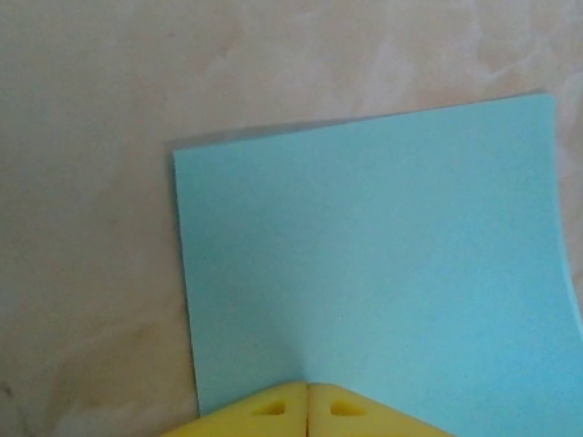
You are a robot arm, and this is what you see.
The spot at (327, 354) is it farther from camera than the spot at (237, 125)?
A: Yes
B: No
A

How far from the camera would you say the spot at (411, 69) is?
A: 17.6 centimeters
B: 9.2 centimeters
C: 33.7 centimeters
D: 4.8 centimeters
B

Find the distance between the spot at (182, 410) and the camera.
A: 4.0 centimeters
B: 7.8 centimeters
B

Quick one: depth of the spot at (301, 251)?
A: 16.9 centimeters
B: 33.4 centimeters
C: 8.6 centimeters
C

How far back from the lens is the spot at (353, 77)?
A: 15.5 centimeters
B: 53.2 centimeters
C: 28.8 centimeters
D: 8.4 centimeters
D

How far is the spot at (182, 422) from where the picture was taken?
A: 5.3 centimeters
B: 7.9 centimeters
B

